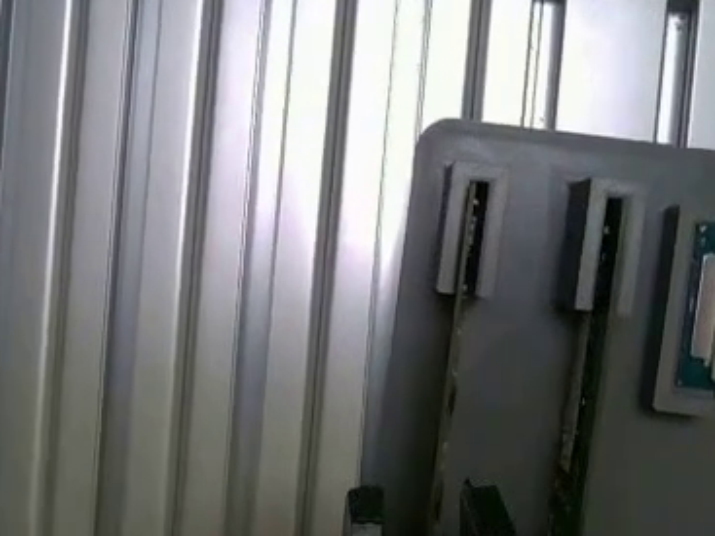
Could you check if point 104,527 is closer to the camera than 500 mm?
Yes
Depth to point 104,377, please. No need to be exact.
Approximately 233 mm
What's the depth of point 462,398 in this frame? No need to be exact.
Approximately 222 mm
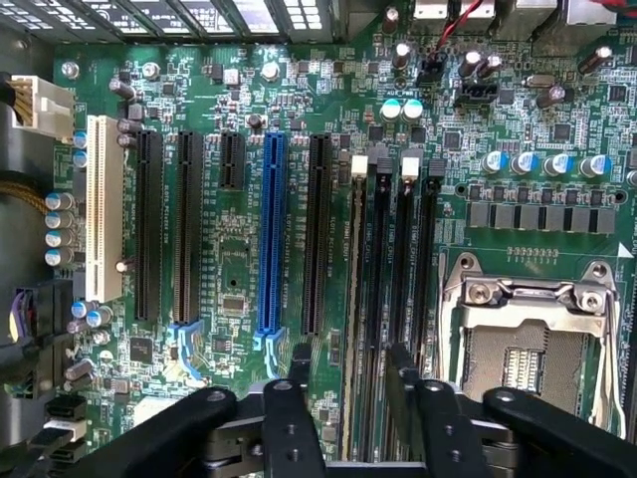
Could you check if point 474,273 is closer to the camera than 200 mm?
Yes
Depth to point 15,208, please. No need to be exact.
Approximately 181 mm
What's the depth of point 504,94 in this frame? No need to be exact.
Approximately 168 mm
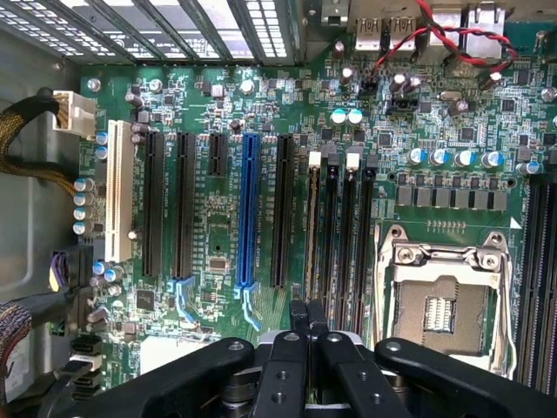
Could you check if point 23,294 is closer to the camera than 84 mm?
No
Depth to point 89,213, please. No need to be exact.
Approximately 219 mm
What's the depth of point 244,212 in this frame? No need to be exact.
Approximately 202 mm
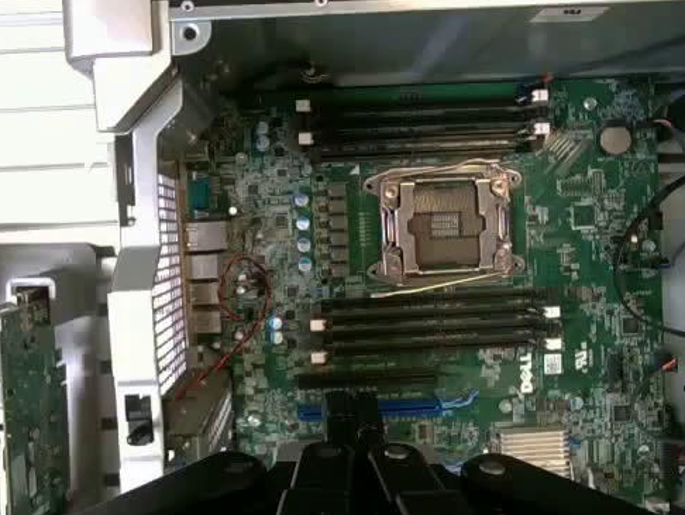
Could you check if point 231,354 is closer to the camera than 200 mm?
No
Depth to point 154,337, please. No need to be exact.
Approximately 206 mm
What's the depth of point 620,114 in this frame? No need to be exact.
Approximately 366 mm
